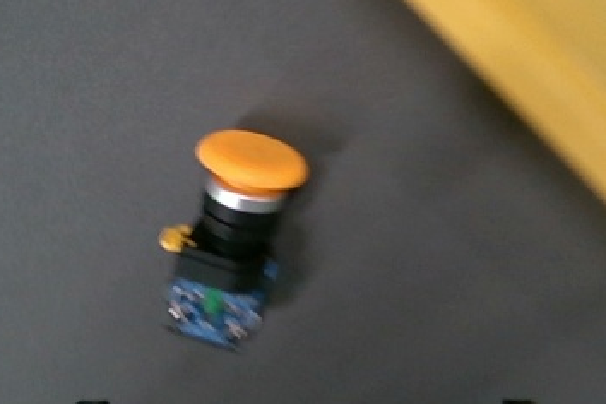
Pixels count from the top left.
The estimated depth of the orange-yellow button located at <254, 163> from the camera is 22.6cm.
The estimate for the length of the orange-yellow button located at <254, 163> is 3.7cm.
